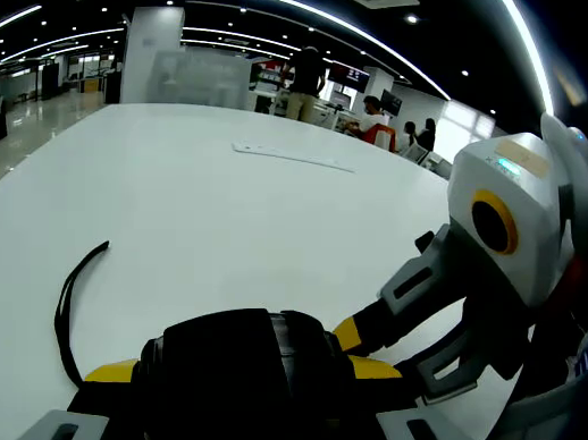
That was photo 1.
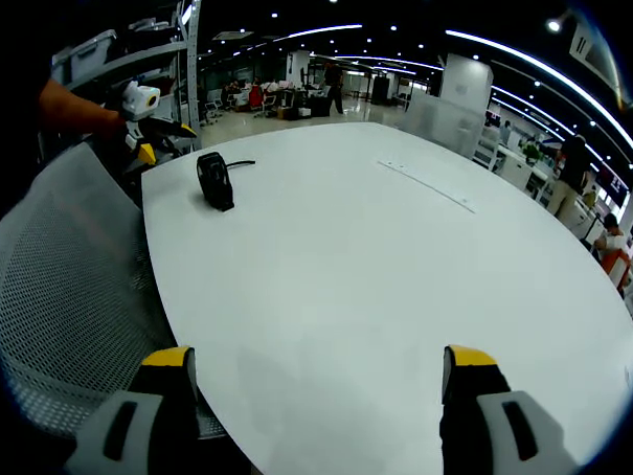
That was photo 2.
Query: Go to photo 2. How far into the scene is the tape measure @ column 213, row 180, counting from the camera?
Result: 338 mm
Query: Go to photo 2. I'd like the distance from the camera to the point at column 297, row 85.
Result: 4534 mm
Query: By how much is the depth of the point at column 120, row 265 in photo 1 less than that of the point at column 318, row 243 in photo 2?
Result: 155 mm
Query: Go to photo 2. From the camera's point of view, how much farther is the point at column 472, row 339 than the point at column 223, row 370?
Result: 31 mm
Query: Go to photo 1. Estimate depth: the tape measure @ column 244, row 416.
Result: 50 mm
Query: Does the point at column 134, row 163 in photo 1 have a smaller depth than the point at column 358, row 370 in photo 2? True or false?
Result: false
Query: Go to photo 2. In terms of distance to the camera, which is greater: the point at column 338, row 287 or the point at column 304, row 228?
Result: the point at column 304, row 228
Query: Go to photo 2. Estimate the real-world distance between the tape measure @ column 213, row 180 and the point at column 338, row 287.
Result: 267 mm
